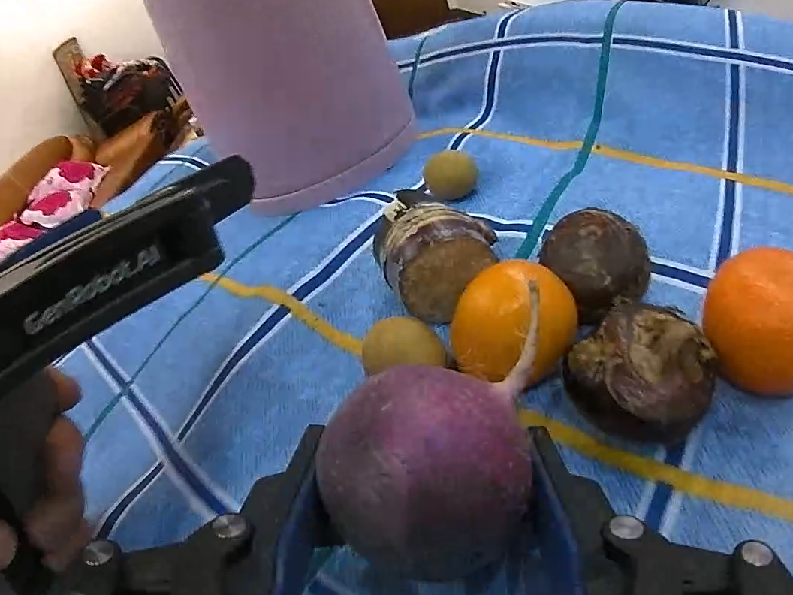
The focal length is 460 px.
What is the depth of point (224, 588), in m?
0.058
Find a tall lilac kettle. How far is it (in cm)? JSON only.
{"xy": [257, 2], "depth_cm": 18.3}
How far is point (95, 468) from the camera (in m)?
0.164
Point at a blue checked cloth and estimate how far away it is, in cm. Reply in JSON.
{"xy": [720, 121], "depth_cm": 19.0}
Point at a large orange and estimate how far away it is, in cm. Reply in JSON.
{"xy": [770, 311], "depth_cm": 9.9}
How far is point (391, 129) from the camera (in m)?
0.266
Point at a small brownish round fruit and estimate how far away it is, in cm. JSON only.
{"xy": [449, 175], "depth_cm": 21.5}
